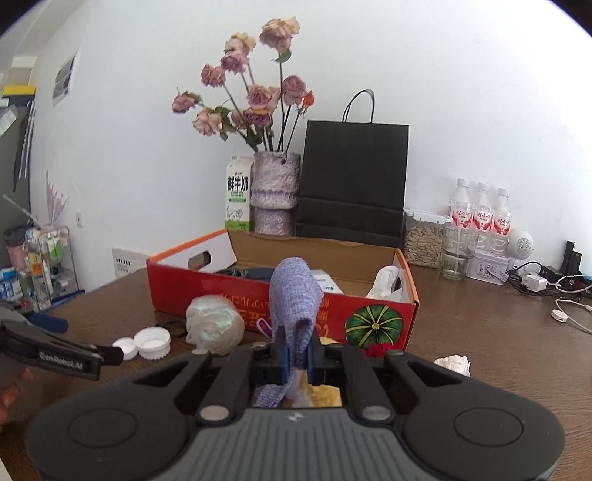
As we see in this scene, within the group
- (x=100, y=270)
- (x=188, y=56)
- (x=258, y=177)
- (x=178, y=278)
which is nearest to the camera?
(x=178, y=278)

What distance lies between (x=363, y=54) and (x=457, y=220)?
528 mm

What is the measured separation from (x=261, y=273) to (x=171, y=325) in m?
0.159

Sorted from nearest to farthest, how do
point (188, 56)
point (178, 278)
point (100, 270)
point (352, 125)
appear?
point (178, 278) → point (352, 125) → point (188, 56) → point (100, 270)

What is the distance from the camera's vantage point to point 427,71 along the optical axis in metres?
0.546

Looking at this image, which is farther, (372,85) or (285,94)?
(372,85)

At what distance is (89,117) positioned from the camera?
1.004m

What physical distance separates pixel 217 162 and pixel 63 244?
1.260m

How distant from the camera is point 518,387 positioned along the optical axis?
0.688 ft

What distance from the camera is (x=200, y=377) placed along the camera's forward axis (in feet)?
0.249

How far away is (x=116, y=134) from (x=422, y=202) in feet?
4.209

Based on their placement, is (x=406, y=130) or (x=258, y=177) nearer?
(x=406, y=130)

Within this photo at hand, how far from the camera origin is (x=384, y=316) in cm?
25.9

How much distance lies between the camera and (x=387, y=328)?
0.861ft

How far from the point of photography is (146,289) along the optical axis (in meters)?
0.406

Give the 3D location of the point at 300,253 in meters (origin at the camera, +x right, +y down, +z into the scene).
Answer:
(0.007, -0.026, 0.505)

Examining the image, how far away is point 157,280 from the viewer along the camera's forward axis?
1.061ft

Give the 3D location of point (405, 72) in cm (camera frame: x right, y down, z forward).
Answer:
(29.8, -53.4, 57.0)

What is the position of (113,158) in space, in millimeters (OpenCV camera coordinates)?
(-858, -507, 1004)

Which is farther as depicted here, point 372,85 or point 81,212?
point 81,212

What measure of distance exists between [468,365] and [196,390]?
27.7 centimetres

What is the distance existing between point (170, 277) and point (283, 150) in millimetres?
533

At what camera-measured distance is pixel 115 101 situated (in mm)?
916
